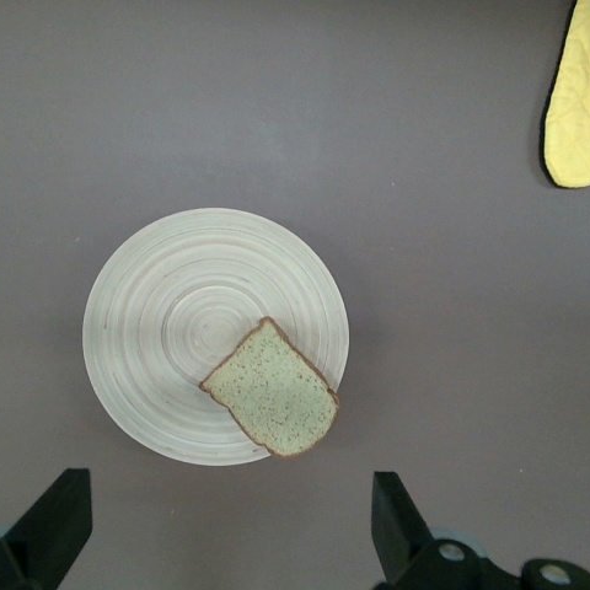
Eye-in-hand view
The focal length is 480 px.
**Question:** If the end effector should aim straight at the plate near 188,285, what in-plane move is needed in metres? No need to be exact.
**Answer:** 0.08 to the left and 0.04 up

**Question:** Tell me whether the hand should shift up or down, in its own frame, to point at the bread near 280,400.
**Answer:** down

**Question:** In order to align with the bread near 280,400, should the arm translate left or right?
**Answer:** right

